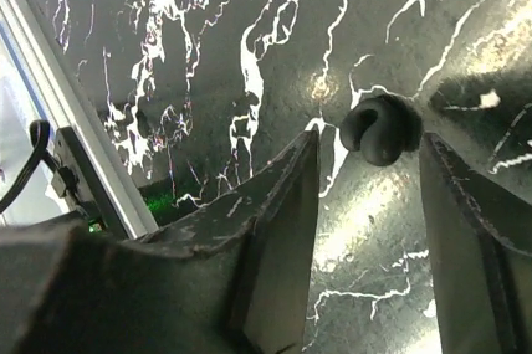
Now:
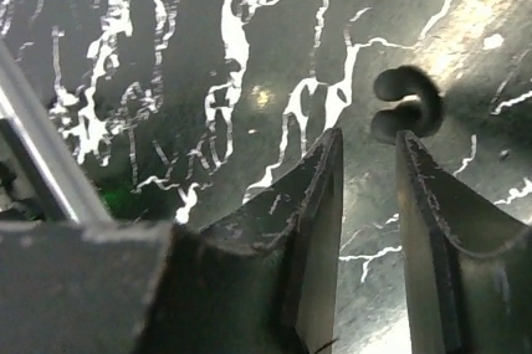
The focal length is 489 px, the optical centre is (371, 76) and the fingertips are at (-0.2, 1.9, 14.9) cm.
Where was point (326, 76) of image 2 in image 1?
[332, 118]
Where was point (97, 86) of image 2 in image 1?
[139, 105]
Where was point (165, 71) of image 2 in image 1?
[194, 98]
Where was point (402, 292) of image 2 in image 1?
[409, 332]
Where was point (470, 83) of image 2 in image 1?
[467, 140]
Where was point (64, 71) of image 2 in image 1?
[112, 88]
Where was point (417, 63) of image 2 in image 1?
[415, 114]
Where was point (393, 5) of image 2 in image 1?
[393, 54]
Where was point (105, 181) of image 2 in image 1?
[149, 194]
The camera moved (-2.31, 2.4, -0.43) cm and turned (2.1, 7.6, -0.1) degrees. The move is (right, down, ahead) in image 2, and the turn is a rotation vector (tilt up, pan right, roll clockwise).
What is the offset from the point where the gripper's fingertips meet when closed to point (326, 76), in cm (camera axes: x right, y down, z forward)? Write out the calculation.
Match in image 1: (332, 118)
Lens distortion: small
With the camera's turn undone = (332, 118) rotated by (-2.1, -7.6, 0.1) degrees = (265, 137)
Parallax in x = 265 - 326 = -61 px
Pixels from centre = 265 - 371 = -106 px
Depth = (focal length · move right - pixels from centre · move ahead) / parallax = (489 · (-2.31) - (-106) · (-0.43)) / (-61) = (-1129.59 - 45.58) / (-61) = -1175.17 / (-61) = 19.3 cm
Right of the camera = (x - centre x) · depth / focal length = (326 - 371) · 19.3 / 489 = -1.8 cm
Down from the camera = (y - centre y) · depth / focal length = (76 - 76) · 19.3 / 489 = 0.0 cm
From the fingertips = (right, down, depth) - fingertips = (-1.8, 0.0, 19.3) - (-0.2, 1.9, 14.9) = (-1.6, -1.9, 4.4) cm
Between the fingers? no
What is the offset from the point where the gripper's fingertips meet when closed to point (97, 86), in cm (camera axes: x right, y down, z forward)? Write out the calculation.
Match in image 1: (139, 105)
Lens distortion: small
With the camera's turn undone = (139, 105) rotated by (-2.1, -7.6, 0.1) degrees = (53, 126)
Parallax in x = 53 - 97 = -44 px
Pixels from centre = 53 - 371 = -318 px
Depth = (focal length · move right - pixels from centre · move ahead) / parallax = (489 · (-2.31) - (-318) · (-0.43)) / (-44) = (-1129.59 - 136.74) / (-44) = -1266.33 / (-44) = 28.8 cm
Right of the camera ≈ -16.3 cm
Down from the camera ≈ 0.6 cm
From the fingertips = (right, down, depth) - fingertips = (-16.3, 0.6, 28.8) - (-0.2, 1.9, 14.9) = (-16.1, -1.3, 13.9) cm
Between the fingers? no
